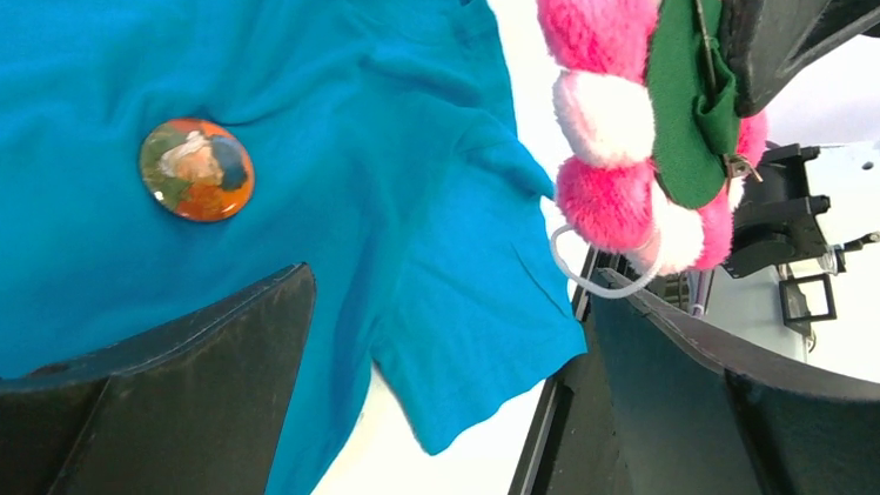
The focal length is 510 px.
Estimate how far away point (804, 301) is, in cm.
78.0
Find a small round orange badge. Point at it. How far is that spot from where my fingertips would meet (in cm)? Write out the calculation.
Where the fingertips would meet: pixel (450, 277), depth ≈ 14.9 cm
Small round orange badge: pixel (195, 166), depth ≈ 20.0 cm
Ahead = object depth − fingertip depth = 20.0 − 14.9 = 5.1 cm
Right of the fingertips ≈ -10.3 cm
Down from the fingertips ≈ -3.8 cm
Total distance = √(ahead² + right² + down²) = √(5.1² + (-10.3)² + (-3.8)²) = 12.1 cm
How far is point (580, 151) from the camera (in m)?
0.076
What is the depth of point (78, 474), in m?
0.062
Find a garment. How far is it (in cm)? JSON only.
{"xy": [310, 37], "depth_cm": 25.7}
